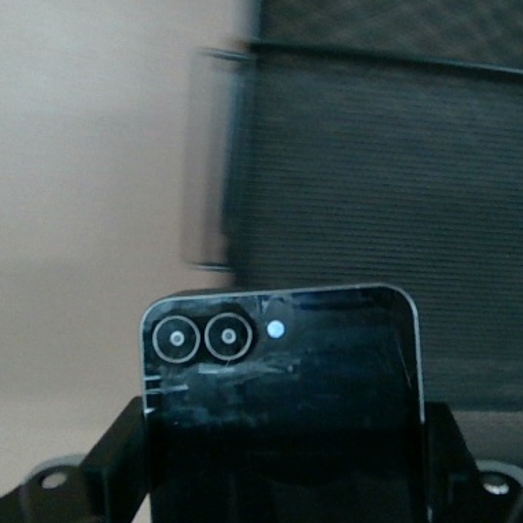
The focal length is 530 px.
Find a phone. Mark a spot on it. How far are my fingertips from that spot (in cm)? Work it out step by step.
Where the fingertips would meet: at (295, 420), depth ≈ 16.4 cm
Phone: at (286, 402), depth ≈ 14.0 cm
Ahead = object depth - fingertip depth = 14.0 - 16.4 = -2.4 cm
Right of the fingertips ≈ -0.1 cm
Down from the fingertips ≈ -1.3 cm
Straight-line distance = √(ahead² + right² + down²) = √((-2.4)² + (-0.1)² + (-1.3)²) = 2.7 cm
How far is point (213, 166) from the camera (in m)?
0.347
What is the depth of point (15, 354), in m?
0.354
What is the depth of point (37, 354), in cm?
35.6
